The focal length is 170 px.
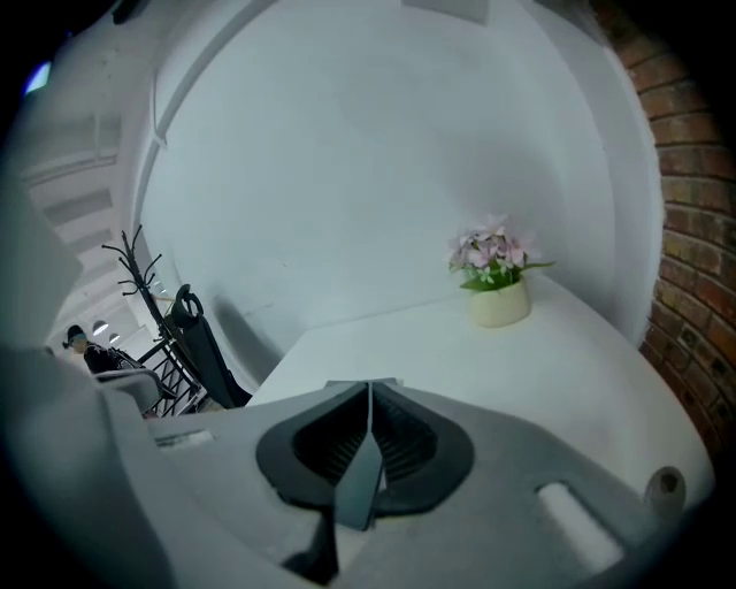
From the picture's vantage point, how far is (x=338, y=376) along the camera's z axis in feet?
1.193

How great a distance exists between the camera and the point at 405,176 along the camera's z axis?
37.8cm

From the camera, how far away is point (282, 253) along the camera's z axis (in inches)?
22.08

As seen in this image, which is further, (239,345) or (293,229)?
(239,345)

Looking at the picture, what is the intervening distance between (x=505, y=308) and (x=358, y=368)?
329 mm

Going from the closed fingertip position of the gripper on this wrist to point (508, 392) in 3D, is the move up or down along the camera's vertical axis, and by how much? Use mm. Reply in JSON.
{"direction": "down", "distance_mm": 87}

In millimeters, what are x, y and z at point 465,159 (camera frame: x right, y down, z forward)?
(230, -322, 323)

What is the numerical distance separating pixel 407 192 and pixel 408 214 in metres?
0.055

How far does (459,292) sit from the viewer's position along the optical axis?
18.13 inches

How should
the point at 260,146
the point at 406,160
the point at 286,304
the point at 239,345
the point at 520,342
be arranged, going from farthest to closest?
the point at 239,345
the point at 286,304
the point at 260,146
the point at 406,160
the point at 520,342

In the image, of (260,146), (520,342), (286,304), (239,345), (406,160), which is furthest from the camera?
(239,345)

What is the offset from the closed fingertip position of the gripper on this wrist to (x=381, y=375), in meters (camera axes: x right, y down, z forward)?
(0.031, 0.109, 0.216)

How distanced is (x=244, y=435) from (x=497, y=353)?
1.125 feet

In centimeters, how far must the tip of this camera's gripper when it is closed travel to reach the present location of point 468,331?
31.1

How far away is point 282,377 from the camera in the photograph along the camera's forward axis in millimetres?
433

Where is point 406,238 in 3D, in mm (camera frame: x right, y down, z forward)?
(99, -145, 442)

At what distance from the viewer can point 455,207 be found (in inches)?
14.87

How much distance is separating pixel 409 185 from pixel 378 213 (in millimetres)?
106

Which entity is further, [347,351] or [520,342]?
[347,351]

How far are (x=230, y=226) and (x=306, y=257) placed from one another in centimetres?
39.4

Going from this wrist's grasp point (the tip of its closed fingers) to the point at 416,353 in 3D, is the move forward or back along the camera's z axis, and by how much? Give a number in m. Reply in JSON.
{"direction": "forward", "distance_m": 0.232}

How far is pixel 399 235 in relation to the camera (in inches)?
17.47

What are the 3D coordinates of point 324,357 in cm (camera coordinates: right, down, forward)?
(-12.1, 17.5, 45.2)

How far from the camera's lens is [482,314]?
1.039 feet

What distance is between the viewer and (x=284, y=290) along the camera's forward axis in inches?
24.65

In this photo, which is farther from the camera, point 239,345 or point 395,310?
point 239,345

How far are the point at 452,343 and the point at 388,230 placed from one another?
318mm
